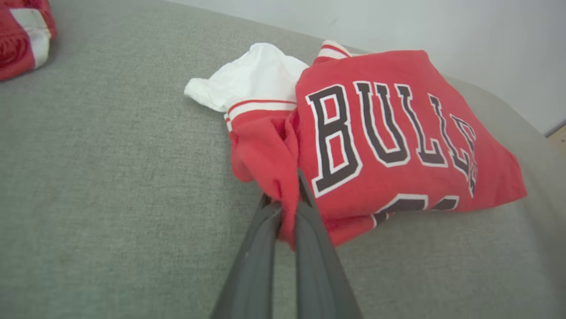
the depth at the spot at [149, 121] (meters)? 0.152
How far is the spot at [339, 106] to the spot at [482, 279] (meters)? 0.179
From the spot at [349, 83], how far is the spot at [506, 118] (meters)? 0.451
